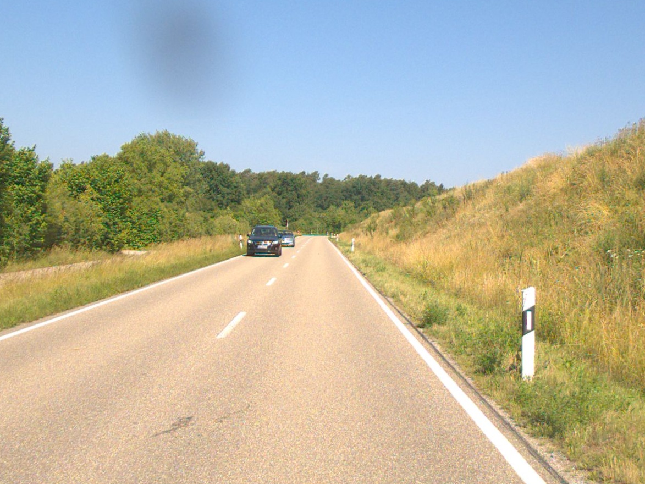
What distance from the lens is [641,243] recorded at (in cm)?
1646

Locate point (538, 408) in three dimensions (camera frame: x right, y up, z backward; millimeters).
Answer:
(1784, -1318, -7336)

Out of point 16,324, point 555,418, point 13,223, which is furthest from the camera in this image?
point 13,223

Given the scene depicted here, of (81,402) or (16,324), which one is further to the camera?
(16,324)

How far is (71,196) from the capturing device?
4836cm

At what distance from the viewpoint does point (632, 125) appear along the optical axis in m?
30.3

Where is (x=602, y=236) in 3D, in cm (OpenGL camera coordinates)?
(530, 9, -1668)

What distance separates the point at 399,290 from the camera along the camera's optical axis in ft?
70.3

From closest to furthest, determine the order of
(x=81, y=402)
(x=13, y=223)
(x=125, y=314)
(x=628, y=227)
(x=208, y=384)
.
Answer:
(x=81, y=402), (x=208, y=384), (x=125, y=314), (x=628, y=227), (x=13, y=223)

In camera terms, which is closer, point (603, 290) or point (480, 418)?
point (480, 418)

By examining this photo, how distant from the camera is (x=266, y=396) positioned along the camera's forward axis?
8129mm

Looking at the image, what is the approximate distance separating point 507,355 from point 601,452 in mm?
4042

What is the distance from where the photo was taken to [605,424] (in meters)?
6.78

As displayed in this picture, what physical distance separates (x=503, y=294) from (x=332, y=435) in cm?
1186

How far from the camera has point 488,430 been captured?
6.69m

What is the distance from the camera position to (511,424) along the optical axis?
23.0ft

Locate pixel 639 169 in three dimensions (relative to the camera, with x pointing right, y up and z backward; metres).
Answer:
(8.38, 1.81, -23.23)

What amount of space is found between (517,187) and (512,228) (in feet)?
32.9

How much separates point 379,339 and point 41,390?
17.7 ft

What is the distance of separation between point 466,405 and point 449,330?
517cm

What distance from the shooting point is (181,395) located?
26.6 ft

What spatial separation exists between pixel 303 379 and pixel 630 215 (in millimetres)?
11730
